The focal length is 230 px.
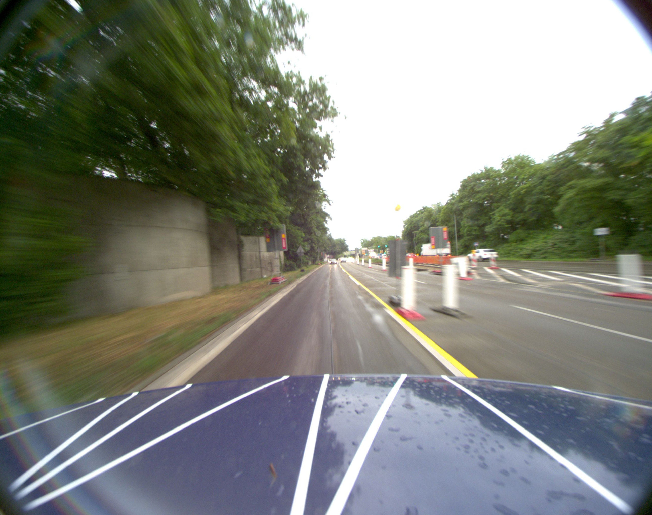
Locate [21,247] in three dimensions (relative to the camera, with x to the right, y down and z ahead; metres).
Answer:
(-5.35, -0.22, 4.01)

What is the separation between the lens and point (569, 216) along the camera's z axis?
23.9 metres

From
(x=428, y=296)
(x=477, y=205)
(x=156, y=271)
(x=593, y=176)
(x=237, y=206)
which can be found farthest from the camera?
(x=477, y=205)

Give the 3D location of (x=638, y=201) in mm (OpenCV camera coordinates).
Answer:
(24268, -4546, 17862)

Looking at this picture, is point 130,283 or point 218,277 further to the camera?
point 218,277

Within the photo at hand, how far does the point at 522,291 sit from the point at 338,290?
774 centimetres

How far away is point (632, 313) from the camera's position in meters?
5.62

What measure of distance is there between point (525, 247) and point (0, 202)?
4239 centimetres

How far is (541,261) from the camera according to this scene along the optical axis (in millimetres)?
26051

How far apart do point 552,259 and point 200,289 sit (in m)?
34.5

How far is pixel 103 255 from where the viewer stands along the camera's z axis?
7.03 m

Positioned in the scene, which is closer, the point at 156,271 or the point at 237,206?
the point at 156,271

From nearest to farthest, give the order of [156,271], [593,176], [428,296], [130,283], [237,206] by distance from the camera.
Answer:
[130,283] < [156,271] < [428,296] < [237,206] < [593,176]

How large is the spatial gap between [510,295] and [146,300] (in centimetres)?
1310

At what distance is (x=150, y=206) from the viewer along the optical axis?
778 cm

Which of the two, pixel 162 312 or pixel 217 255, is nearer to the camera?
pixel 162 312

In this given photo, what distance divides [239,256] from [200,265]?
23.3 feet

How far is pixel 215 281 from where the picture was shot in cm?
1248

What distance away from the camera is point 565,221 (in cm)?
2877

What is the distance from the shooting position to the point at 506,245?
35100mm

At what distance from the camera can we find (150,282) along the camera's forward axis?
304 inches

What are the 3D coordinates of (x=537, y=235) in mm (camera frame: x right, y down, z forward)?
(30261, -3473, 32950)

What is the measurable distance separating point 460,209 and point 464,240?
629 centimetres
